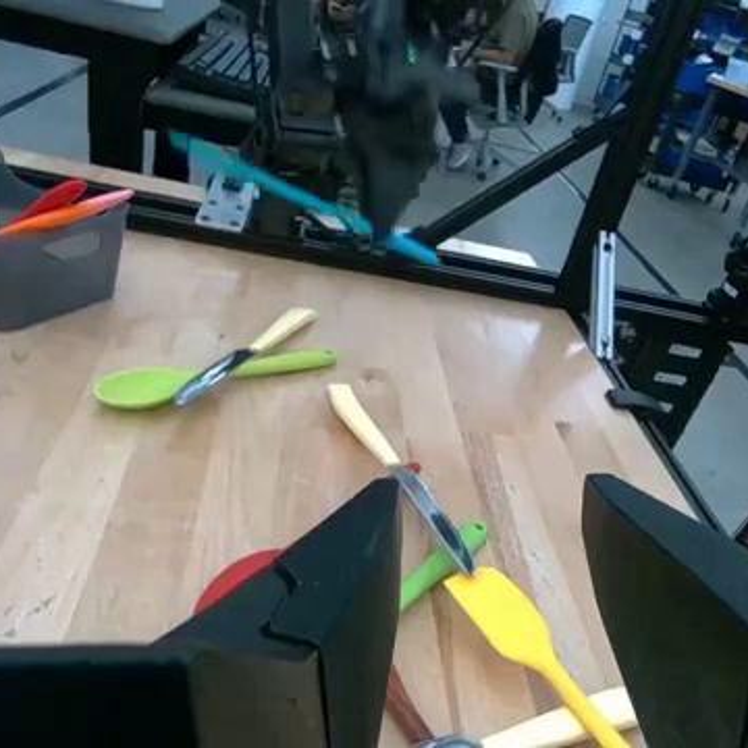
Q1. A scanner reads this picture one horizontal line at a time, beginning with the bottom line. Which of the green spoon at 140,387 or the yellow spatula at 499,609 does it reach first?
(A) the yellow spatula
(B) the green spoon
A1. (A) the yellow spatula

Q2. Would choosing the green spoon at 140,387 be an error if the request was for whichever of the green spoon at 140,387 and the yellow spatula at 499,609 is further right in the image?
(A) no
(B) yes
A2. (B) yes

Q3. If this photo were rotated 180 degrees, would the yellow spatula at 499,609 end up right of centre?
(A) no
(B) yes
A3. (A) no

